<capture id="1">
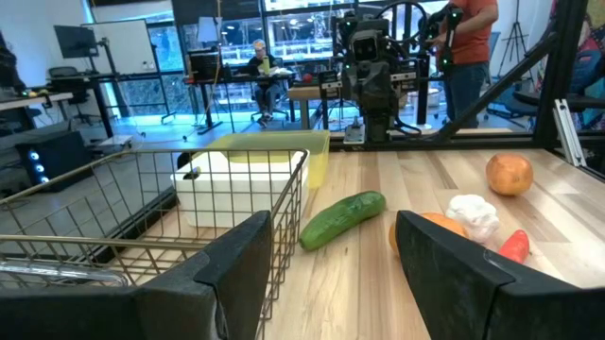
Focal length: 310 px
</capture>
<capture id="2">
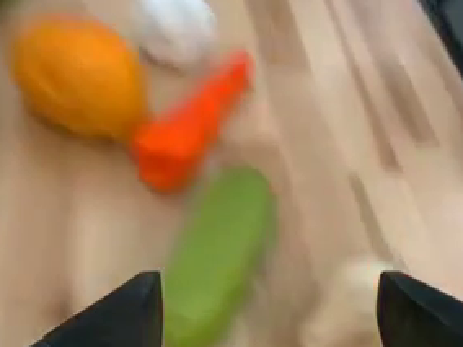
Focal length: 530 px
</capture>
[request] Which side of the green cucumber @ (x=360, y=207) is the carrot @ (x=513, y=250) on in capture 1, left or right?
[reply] Right.
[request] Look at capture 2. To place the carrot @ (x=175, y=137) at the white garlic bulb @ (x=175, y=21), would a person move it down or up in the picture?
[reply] Up.
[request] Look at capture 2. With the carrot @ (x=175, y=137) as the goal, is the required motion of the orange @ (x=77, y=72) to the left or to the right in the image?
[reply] Right.
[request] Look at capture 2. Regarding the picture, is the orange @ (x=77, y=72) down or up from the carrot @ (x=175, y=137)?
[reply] Up.
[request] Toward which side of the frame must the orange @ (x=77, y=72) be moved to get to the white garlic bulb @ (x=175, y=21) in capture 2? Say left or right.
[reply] Right.
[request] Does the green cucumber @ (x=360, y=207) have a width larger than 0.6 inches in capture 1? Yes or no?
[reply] Yes.
